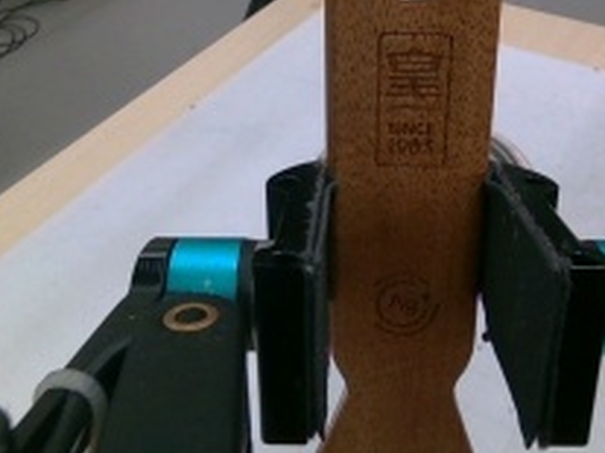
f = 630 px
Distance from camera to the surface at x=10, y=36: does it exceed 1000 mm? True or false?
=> true
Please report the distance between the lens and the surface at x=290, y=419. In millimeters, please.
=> 78 mm
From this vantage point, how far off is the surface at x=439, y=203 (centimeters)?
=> 9.4 cm
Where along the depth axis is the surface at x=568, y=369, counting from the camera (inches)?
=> 2.8 in
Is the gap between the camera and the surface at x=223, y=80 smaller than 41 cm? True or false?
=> false
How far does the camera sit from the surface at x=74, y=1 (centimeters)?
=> 202.7 cm
